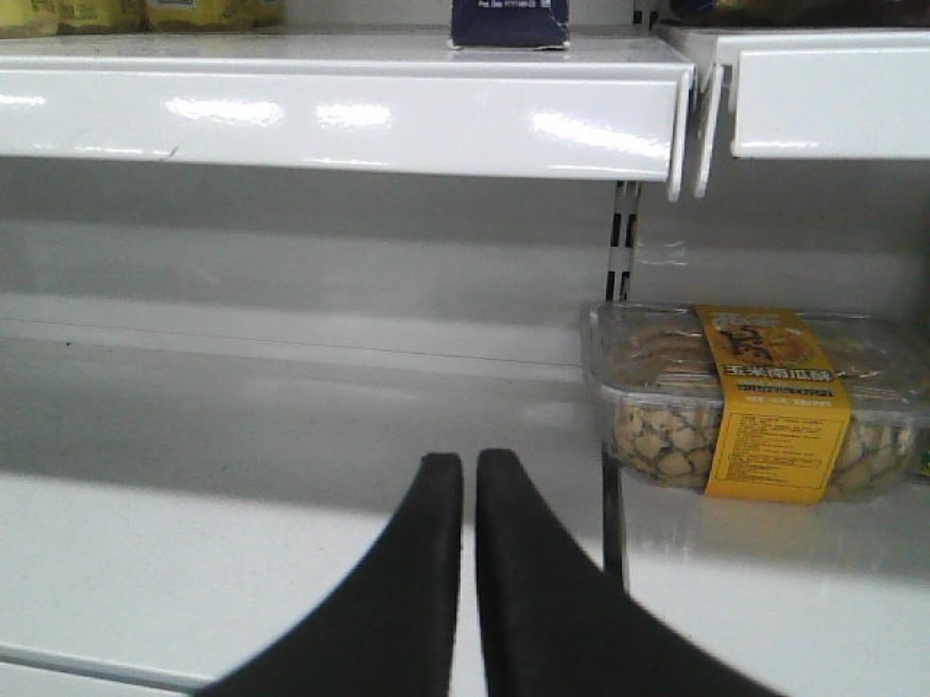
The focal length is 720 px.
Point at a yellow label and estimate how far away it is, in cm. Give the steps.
Position in the image: (786, 407)
Opposite edges: (725, 405), (847, 400)
Size in pixels = √((847 − 725)² + (405 − 400)²) = 122 px
True size ≈ 7.2 cm
Distance from the camera = focal length × true size ÷ size in pixels = 720 × 7.2 ÷ 122 = 42.5 cm
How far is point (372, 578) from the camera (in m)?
0.079
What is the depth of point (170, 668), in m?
0.381
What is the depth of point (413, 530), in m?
0.090
